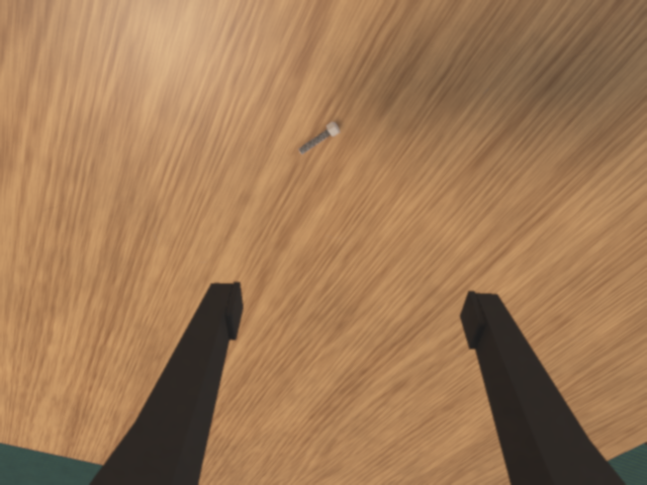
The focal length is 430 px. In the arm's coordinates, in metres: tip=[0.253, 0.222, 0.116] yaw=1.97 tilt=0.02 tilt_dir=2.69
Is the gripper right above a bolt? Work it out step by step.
Bolt: at (320, 137)
Going straight down, the gripper lands at: (343, 143)
Gap right in the picture ≈ -0.012 m
Gap up in the picture ≈ 0.004 m
Picture right, in the arm's axes = (cos(yaw), sin(yaw)) = (cos(1.97), sin(1.97)) = (-0.389, 0.921)
Picture up, in the arm's axes = (-sin(yaw), cos(yaw)) = (-0.921, -0.389)
Move = gap right · picture right + gap up · picture up = -0.012 · (-0.389, 0.921) + 0.004 · (-0.921, -0.389) = (0.001, -0.013) m
Target = tip + move = (0.253, 0.222) + (0.001, -0.013) = (0.254, 0.209) m
Distance to move = √(0.001² + (-0.013)²) = 0.013 m
Lined up (within 0.02 m)? 0.013 < 0.02, so yes
